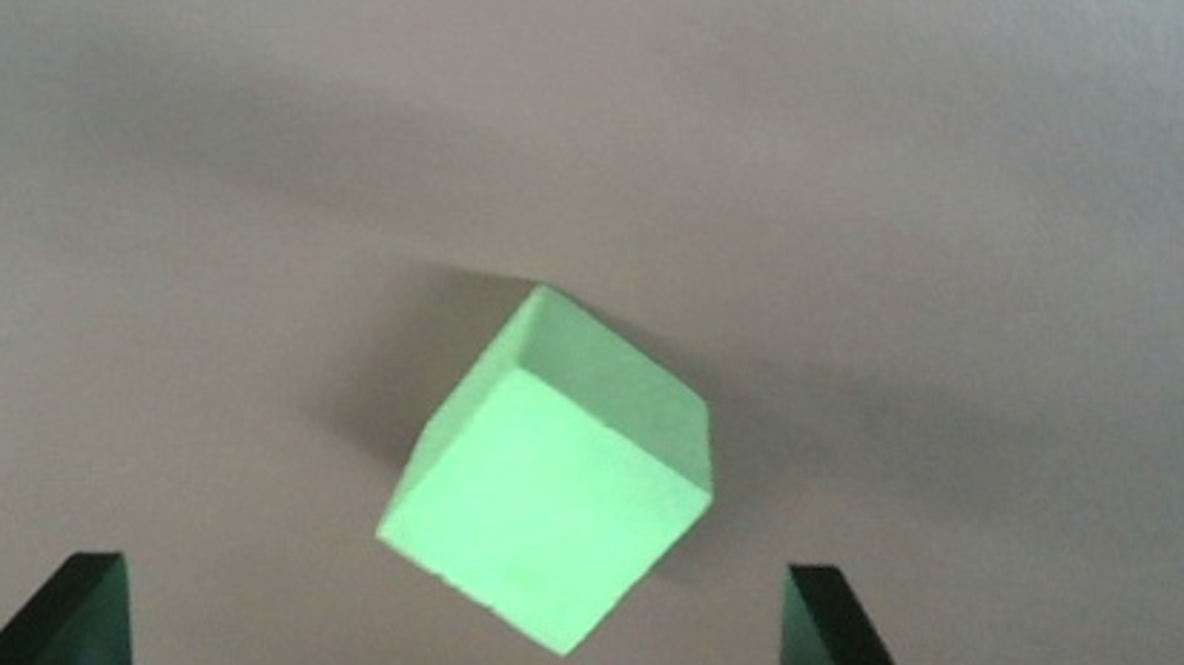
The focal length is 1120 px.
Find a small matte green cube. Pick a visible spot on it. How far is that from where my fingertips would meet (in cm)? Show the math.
Where the fingertips would meet: pixel (458, 621), depth ≈ 16.4 cm
Small matte green cube: pixel (554, 477), depth ≈ 27.0 cm
Ahead = object depth - fingertip depth = 27.0 - 16.4 = 10.6 cm
Right of the fingertips ≈ 1.7 cm
Down from the fingertips ≈ 0.5 cm
Distance = √(ahead² + right² + down²) = √(10.6² + 1.7² + 0.5²) = 10.7 cm
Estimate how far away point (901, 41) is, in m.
0.29
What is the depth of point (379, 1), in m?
0.30
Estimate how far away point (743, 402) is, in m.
0.32
